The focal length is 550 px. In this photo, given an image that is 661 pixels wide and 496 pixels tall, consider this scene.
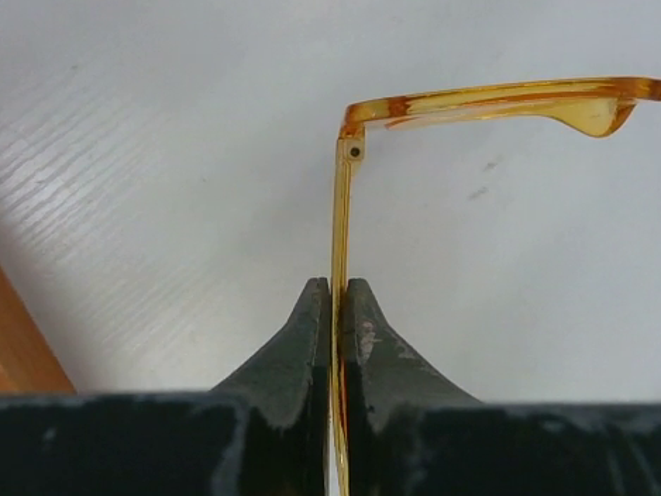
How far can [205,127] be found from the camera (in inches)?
8.67

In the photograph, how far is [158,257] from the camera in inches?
8.69

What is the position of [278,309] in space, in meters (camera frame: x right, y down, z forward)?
(-0.022, 0.026, 0.237)

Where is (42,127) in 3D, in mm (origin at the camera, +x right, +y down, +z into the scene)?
(-107, -45, 204)

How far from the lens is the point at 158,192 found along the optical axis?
0.715 ft

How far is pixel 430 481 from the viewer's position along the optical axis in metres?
0.032

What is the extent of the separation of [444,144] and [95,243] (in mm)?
155

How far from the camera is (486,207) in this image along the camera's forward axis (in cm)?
26.1

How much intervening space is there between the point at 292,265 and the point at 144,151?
0.248ft

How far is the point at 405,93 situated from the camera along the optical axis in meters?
0.243

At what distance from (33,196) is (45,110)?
3.2cm

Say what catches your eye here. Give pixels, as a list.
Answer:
- orange sunglasses (508,100)

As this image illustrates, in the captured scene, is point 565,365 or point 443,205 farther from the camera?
point 565,365

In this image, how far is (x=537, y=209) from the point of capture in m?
0.269

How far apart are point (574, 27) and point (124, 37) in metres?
0.211

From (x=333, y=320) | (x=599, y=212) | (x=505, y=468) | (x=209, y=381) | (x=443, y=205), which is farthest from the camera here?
(x=599, y=212)

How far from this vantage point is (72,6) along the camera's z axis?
202 mm

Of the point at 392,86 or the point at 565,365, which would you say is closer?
the point at 392,86
